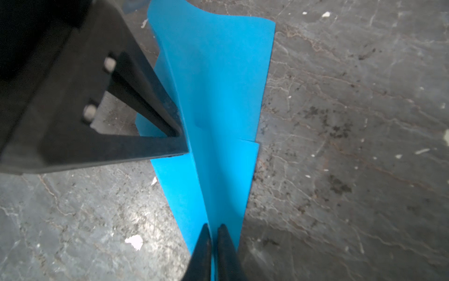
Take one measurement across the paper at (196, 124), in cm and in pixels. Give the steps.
Physical size ≈ 17.2 cm
Edges: (182, 234), (212, 13)
Size in pixels = √((212 - 182)² + (234 - 13)²) = 223 px
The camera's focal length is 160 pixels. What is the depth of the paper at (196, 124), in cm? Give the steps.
Depth = focal length · physical size / size in pixels = 160 · 17.2 / 223 = 12.3 cm
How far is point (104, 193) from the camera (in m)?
0.120
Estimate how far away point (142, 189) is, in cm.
11.6
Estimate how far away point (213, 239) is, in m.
0.090
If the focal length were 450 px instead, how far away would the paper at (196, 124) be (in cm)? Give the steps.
Depth = focal length · physical size / size in pixels = 450 · 17.2 / 223 = 34.7 cm
